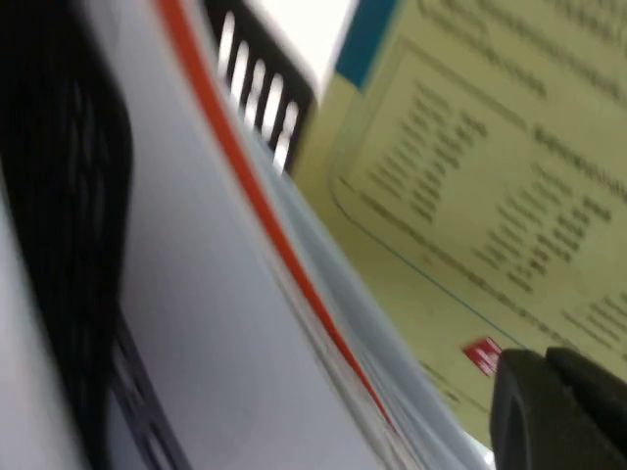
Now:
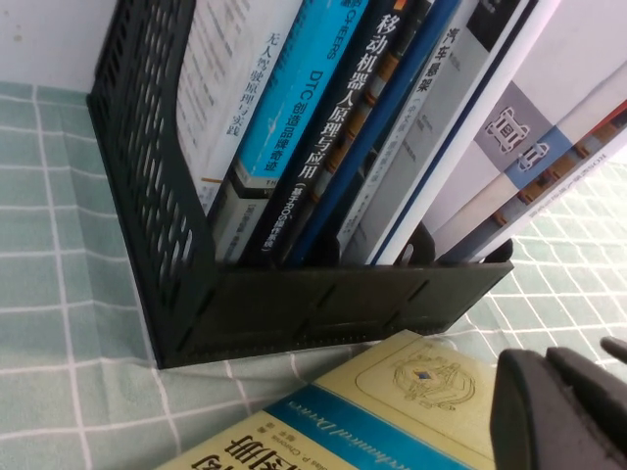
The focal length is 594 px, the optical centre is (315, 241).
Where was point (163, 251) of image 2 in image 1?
out of view
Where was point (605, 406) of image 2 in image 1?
on the gripper
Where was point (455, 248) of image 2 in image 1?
out of view
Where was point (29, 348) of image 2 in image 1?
out of view
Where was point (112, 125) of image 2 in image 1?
out of view
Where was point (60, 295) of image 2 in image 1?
out of view
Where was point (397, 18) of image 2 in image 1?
out of view
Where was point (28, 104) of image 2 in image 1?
out of view
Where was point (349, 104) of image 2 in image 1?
out of view
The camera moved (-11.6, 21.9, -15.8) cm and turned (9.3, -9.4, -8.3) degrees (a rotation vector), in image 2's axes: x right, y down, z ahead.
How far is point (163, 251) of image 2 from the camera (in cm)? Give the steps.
Same point in image 1: out of view, so can't triangulate
Depth by eye ~ 36.3 cm
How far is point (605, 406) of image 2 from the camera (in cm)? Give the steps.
Same point in image 1: it moves with the camera, so can't triangulate
Depth by eye ~ 9.2 cm
